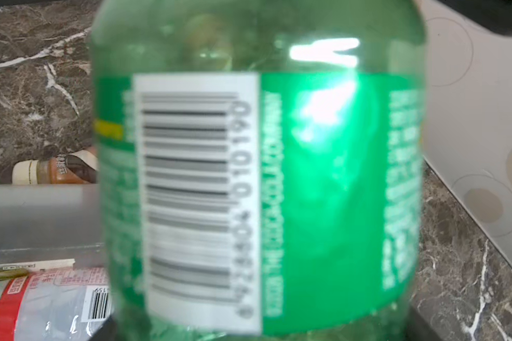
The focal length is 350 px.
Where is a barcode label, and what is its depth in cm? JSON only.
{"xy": [194, 111], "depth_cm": 5.6}
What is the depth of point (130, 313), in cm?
6.6
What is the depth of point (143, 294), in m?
0.063
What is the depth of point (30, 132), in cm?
33.9
